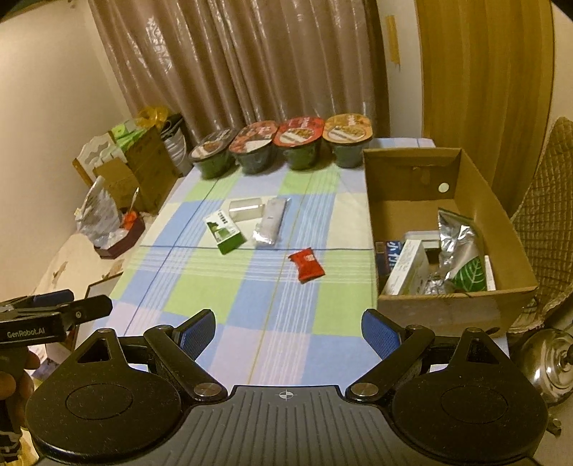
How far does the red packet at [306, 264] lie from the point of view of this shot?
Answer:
18 inches
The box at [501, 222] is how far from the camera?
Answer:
12 inches
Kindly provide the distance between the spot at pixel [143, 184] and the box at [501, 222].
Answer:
57 inches
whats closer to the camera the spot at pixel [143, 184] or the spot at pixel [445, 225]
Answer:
The spot at pixel [445, 225]
